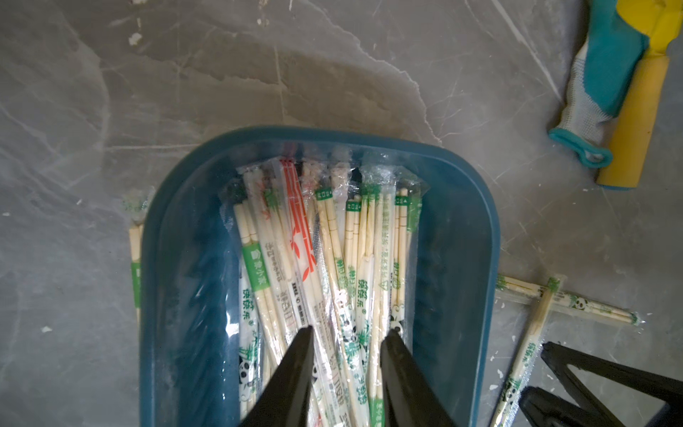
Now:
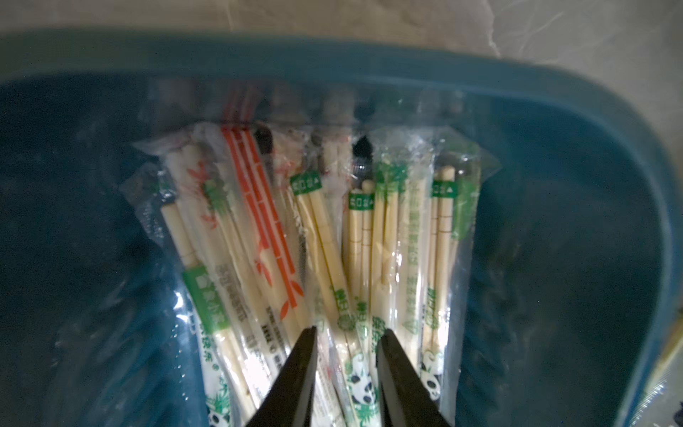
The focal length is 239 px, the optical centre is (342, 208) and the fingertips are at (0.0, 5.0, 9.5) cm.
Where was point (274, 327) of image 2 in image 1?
[299, 285]
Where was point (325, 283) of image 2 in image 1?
[330, 256]
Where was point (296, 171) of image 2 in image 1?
[317, 186]
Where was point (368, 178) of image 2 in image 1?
[357, 193]
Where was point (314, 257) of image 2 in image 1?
[325, 240]
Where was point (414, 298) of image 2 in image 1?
[386, 267]
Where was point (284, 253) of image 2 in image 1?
[307, 236]
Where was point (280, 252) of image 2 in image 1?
[306, 235]
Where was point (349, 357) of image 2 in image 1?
[343, 307]
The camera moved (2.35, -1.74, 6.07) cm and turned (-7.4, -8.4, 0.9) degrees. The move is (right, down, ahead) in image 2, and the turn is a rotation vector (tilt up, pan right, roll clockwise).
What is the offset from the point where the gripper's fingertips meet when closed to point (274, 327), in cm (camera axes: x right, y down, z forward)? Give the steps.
In image 1: (299, 285)
Lens distortion: small
With the camera's turn undone = (299, 285) rotated by (7.4, 8.4, -0.9) degrees = (336, 252)
Disparity in y = 252 − 327 = -75 px
Pixels from centre = 252 − 208 = 44 px
Depth = (focal length × move down − pixels from centre × move ahead) / disparity = (239 × (-1.74) − 44 × 6.07) / (-75) = (-415.86 − 267.08) / (-75) = -682.94 / (-75) = 9.1 cm
Right of the camera ≈ -2.6 cm
Down from the camera ≈ 4.3 cm
From the fingertips = (right, down, depth) − fingertips = (-2.6, 4.3, 9.1) − (0.0, 5.0, 9.5) = (-2.6, -0.7, -0.4) cm
Would closing now pinch that exact spot? maybe
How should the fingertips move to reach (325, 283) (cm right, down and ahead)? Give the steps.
In image 1: (330, 256)
Lens distortion: small
With the camera's turn undone = (330, 256) rotated by (7.4, 8.4, -0.9) degrees = (366, 224)
Disparity in y = 224 − 283 = -59 px
Pixels from centre = 224 − 208 = 16 px
Depth = (focal length × move down − pixels from centre × move ahead) / disparity = (239 × (-1.74) − 16 × 6.07) / (-59) = (-415.86 − 97.12) / (-59) = -512.98 / (-59) = 8.7 cm
Right of the camera = (x − centre x) × depth / focal length = (325 − 342) × 8.7 / 239 = -0.6 cm
Down from the camera = (y − centre y) × depth / focal length = (283 − 208) × 8.7 / 239 = 2.7 cm
From the fingertips = (right, down, depth) − fingertips = (-0.6, 2.7, 8.7) − (0.0, 5.0, 9.5) = (-0.6, -2.3, -0.8) cm
Would closing now pinch that exact spot? no
